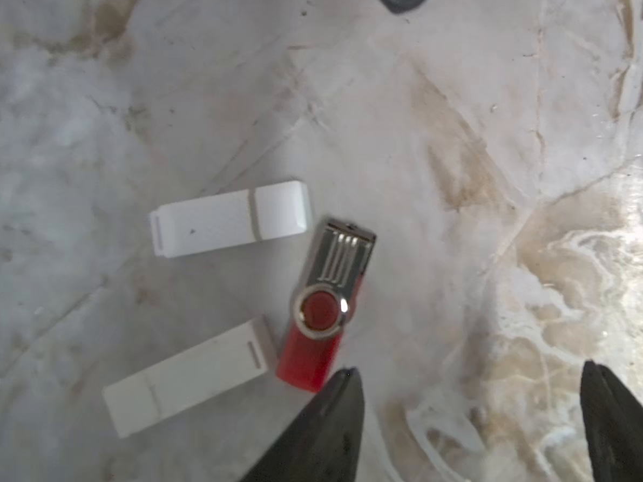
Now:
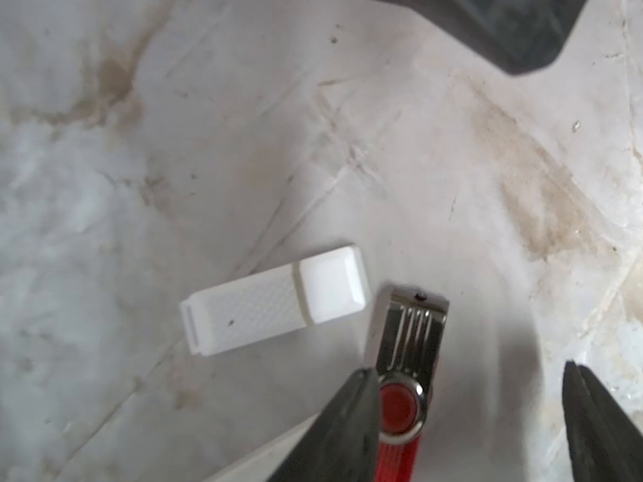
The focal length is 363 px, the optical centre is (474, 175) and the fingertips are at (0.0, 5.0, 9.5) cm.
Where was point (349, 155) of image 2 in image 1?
[306, 109]
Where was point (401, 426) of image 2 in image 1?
[323, 325]
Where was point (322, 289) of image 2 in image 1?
[271, 212]
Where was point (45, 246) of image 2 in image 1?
[33, 155]
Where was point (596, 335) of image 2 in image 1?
[492, 275]
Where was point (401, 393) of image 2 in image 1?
[326, 299]
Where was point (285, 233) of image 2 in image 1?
[246, 167]
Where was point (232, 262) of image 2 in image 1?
[199, 186]
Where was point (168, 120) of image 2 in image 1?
[154, 61]
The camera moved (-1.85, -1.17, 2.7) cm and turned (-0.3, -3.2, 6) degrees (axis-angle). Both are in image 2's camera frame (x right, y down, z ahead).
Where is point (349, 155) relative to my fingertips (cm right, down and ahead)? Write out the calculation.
In image 1: (306, 109)
Lens distortion: small, but non-square pixels can throw off triangulation
Depth ≈ 11.1 cm
Right of the camera = (x - centre x) * depth / focal length = (349 - 474) * 11.1 / 363 = -3.8 cm
Down from the camera = (y - centre y) * depth / focal length = (155 - 175) * 11.1 / 363 = -0.6 cm
Offset = (right, down, depth) - fingertips = (-3.8, -0.6, 11.1) - (0.0, 5.0, 9.5) = (-3.8, -5.6, 1.6) cm
Would closing now pinch that exact spot? no
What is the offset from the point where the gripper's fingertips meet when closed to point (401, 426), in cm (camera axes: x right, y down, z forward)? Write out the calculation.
In image 1: (323, 325)
Lens distortion: small
Without the rotation = (323, 325) rotated by (0.3, 3.2, -6) degrees = (362, 333)
Shift in y = 333 - 426 = -93 px
Pixels from centre = 333 - 175 = 158 px
Depth = (focal length * move down - pixels from centre * move ahead) / shift = (363 * (-1.17) - 158 * 2.7) / (-93) = (-424.71 - 426.6) / (-93) = -851.31 / (-93) = 9.2 cm
Right of the camera ≈ -1.8 cm
Down from the camera ≈ 5.9 cm
Offset = (right, down, depth) - fingertips = (-1.8, 5.9, 9.2) - (0.0, 5.0, 9.5) = (-1.8, 0.9, -0.3) cm
Would closing now pinch that exact spot? yes
